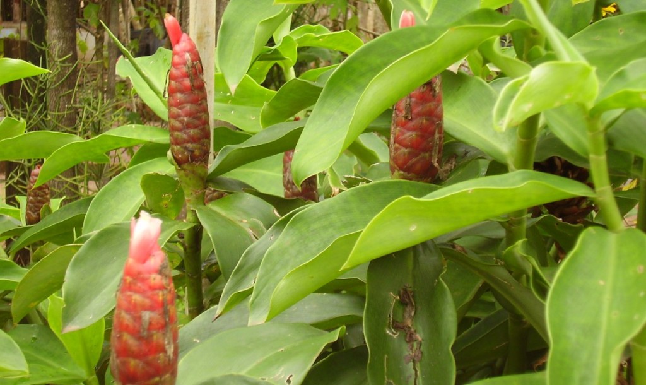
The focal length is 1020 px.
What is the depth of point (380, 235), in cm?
65.0
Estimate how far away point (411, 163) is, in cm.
79.9
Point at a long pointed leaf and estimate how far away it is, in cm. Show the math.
Location: (385, 81)
Edges: (292, 165), (489, 9)
Size in pixels = √((489 - 292)² + (165 - 9)²) = 251 px
Real size ≈ 17.8 cm
Distance = focal length · real size / size in pixels = 1020 · 17.8 / 251 = 72.3 cm
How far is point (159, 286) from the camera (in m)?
0.648
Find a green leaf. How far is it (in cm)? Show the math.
Location: (459, 209)
Edges: (354, 246), (587, 186)
Size in pixels = √((587 - 354)² + (246 - 186)²) = 241 px
Real size ≈ 15.3 cm
Distance = focal length · real size / size in pixels = 1020 · 15.3 / 241 = 64.8 cm
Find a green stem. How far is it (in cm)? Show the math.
Location: (602, 175)
Edges: (591, 117), (613, 230)
Size in pixels = √((613 - 591)² + (230 - 117)²) = 115 px
Real size ≈ 7.8 cm
Distance = focal length · real size / size in pixels = 1020 · 7.8 / 115 = 69.2 cm
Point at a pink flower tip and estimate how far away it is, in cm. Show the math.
Location: (144, 237)
Edges: (140, 262), (149, 214)
Size in pixels = √((149 - 140)² + (262 - 214)²) = 49 px
Real size ≈ 3.1 cm
Distance = focal length · real size / size in pixels = 1020 · 3.1 / 49 = 64.5 cm
